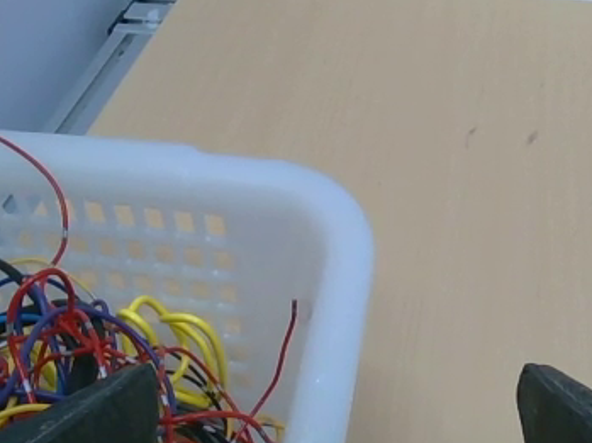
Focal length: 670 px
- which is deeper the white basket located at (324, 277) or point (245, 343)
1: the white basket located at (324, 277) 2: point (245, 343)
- 2
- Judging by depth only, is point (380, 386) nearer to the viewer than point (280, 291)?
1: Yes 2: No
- 2
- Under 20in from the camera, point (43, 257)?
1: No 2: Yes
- 2
